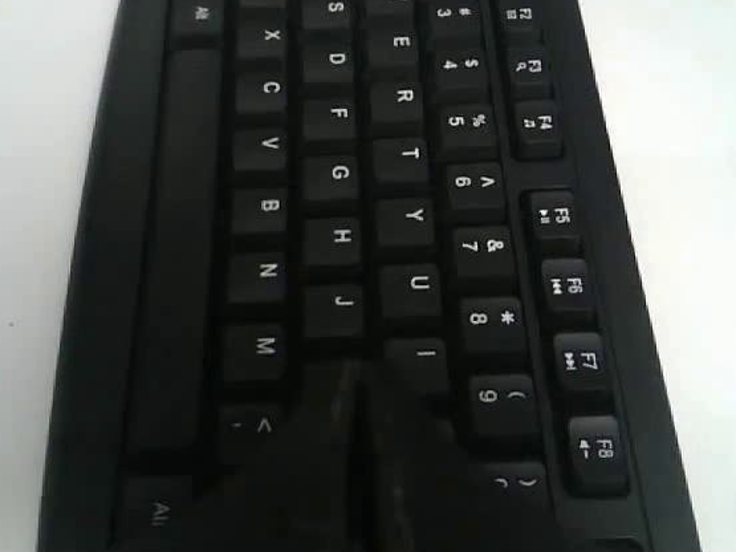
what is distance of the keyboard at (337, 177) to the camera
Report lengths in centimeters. Around 17.3 cm.
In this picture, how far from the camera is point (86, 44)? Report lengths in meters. Point (86, 44) sits about 0.210 m away.
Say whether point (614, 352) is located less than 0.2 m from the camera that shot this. Yes.
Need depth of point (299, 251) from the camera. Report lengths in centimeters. It's about 16.5 cm away.
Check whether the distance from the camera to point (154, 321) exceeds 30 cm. No.
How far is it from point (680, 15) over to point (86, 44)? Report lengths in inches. Looks like 7.6 in.
